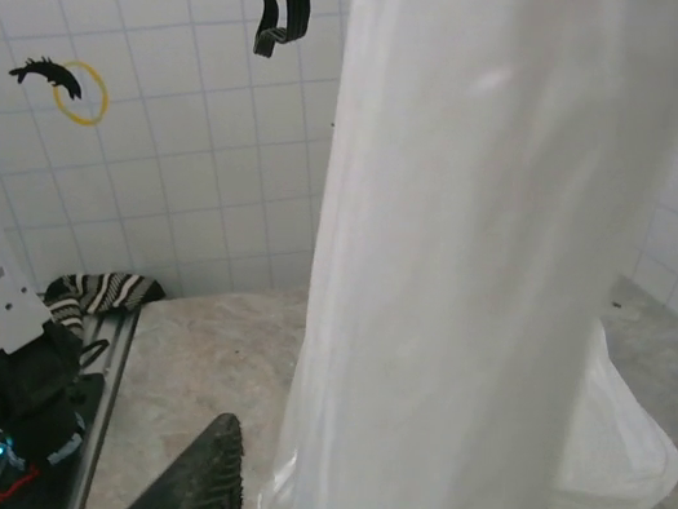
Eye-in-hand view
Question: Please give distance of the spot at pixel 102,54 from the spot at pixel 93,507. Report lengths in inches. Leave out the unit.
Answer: 20.5

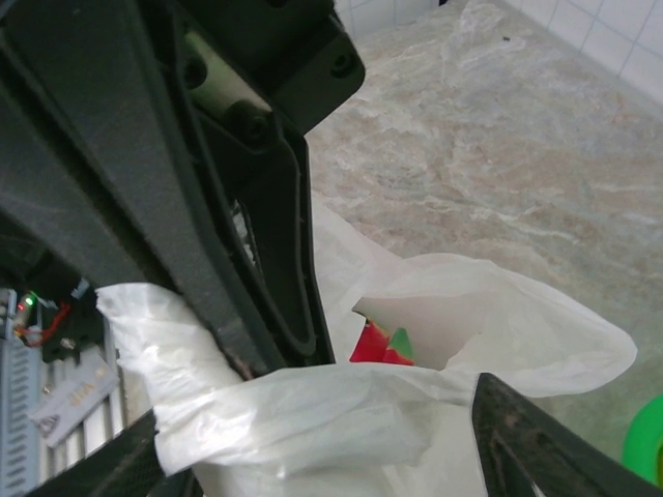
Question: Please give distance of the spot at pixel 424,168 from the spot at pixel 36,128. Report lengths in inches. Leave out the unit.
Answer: 19.4

